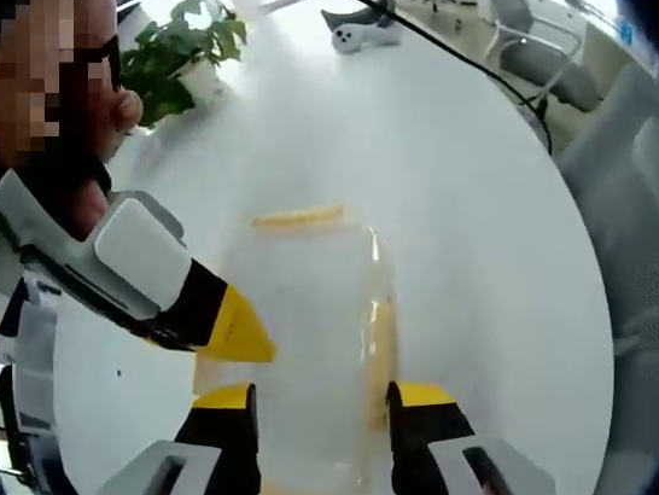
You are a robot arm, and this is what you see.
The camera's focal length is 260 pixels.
1. how far is it the surface at (380, 151) to the surface at (520, 291)
Estimated: 19.3 cm.
2. Compute the norm of the vector from the surface at (184, 365) to the surface at (389, 303).
Estimated: 22.0 cm.
3. How far does the camera sit from the surface at (184, 365)?
Looks like 22.2 cm.
4. How far is the surface at (270, 287) from where the picture was taken?
Looks like 22.8 cm.
5. Estimate how far from the lens the surface at (261, 205) is.
The depth is 27.7 cm.
6. Which of the surface at (389, 303) or the surface at (239, 244) is the shorter distance from the camera?
The surface at (389, 303) is the nearer one.
7. Could you figure out which of the surface at (380, 151) and the surface at (520, 291) is farther away?
The surface at (380, 151) is farther.
